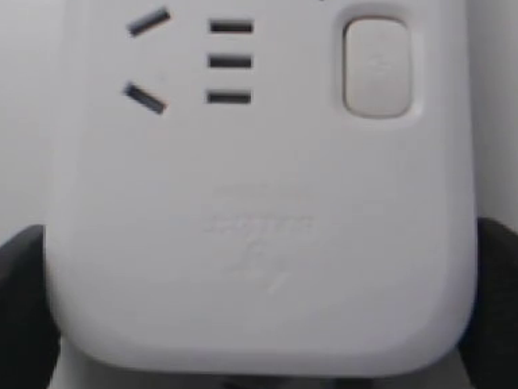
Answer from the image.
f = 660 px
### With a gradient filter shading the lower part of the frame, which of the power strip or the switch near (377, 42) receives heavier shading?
the power strip

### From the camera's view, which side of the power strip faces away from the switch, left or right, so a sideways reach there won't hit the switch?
left

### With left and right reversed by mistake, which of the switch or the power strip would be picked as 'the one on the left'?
the switch

